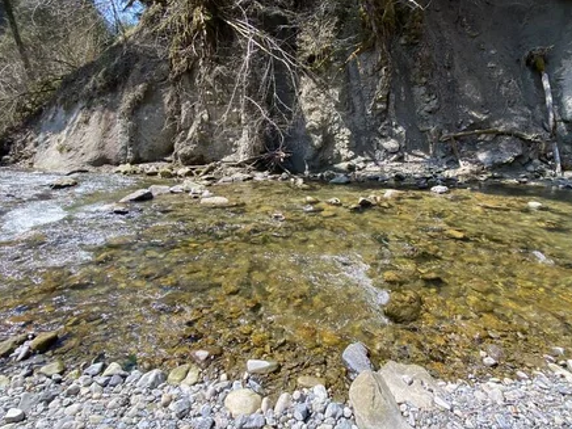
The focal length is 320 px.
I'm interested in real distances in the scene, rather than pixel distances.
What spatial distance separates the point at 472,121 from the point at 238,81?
5.58 meters

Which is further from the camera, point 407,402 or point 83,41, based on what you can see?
point 83,41

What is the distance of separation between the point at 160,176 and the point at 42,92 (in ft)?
22.4

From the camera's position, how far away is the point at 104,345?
7.38 feet

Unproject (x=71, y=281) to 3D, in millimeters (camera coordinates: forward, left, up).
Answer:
(3057, 1874, -589)

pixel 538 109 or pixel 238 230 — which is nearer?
pixel 238 230

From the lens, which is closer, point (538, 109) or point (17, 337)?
point (17, 337)

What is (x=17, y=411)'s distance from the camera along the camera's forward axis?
1.73 metres

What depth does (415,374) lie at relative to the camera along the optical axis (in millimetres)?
1864

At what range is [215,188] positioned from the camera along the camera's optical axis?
21.7 feet

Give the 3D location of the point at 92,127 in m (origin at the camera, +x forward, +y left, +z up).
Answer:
(9.31, 5.21, 2.39)

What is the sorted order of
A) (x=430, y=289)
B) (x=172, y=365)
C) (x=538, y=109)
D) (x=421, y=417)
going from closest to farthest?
(x=421, y=417) → (x=172, y=365) → (x=430, y=289) → (x=538, y=109)

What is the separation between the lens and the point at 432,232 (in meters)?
3.95

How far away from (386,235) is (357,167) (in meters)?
3.76

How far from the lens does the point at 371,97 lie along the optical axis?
295 inches

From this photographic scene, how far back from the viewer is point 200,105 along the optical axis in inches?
319

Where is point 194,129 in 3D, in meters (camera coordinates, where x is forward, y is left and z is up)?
(8.22, 2.21, 2.15)

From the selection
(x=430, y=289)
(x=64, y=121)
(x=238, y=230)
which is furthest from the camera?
(x=64, y=121)

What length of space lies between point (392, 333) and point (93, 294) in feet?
8.04

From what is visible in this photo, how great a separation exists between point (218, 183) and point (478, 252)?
5259mm

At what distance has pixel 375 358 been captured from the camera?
6.74ft

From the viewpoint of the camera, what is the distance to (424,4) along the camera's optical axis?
765 cm

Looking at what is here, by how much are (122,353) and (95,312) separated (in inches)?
24.0
